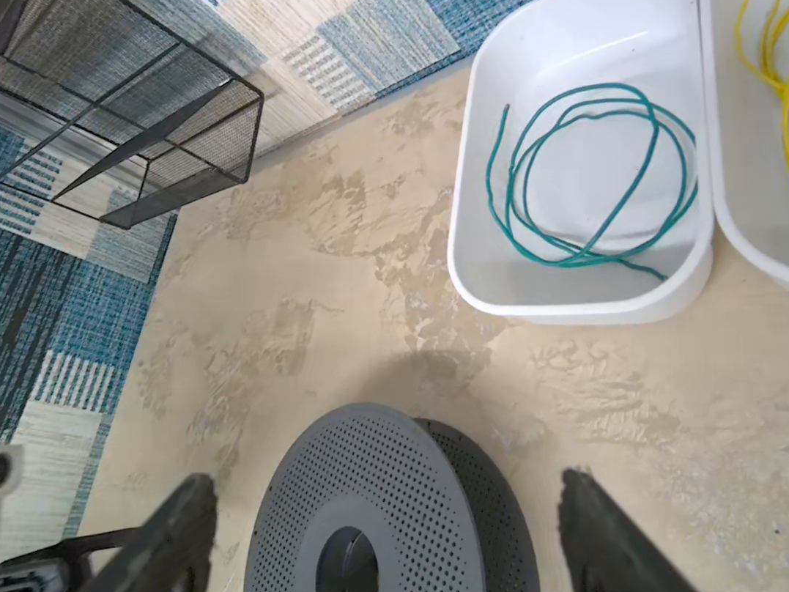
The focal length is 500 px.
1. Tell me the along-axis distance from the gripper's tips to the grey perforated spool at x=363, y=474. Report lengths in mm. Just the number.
163
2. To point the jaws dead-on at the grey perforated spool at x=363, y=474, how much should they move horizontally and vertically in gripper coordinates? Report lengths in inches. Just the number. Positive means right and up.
-0.5, -7.8
